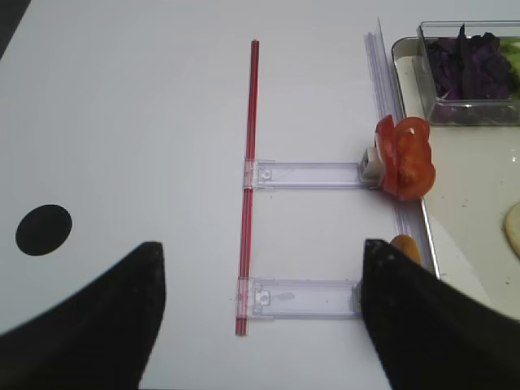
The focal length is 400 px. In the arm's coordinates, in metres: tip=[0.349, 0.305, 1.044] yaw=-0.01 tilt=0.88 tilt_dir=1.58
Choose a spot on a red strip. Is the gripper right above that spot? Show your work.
Red strip: pixel (240, 331)
Going straight down, the gripper lands at: (266, 356)
Gap right in the picture ≈ -0.023 m
Gap up in the picture ≈ 0.022 m
Picture right, in the arm's axes = (cos(yaw), sin(yaw)) = (cos(-0.01), sin(-0.01)) = (1.000, -0.010)
Picture up, in the arm's axes = (-sin(yaw), cos(yaw)) = (0.010, 1.000)
Move = gap right × picture right + gap up × picture up = -0.023 × (1.000, -0.010) + 0.022 × (0.010, 1.000) = (-0.023, 0.022) m
Goal = tip + move = (0.349, 0.305) + (-0.023, 0.022) = (0.326, 0.327) m
Length of the move = √((-0.023)² + 0.022²) = 0.032 m
Lined up (within 0.02 m)? 0.032 ≥ 0.02, so no
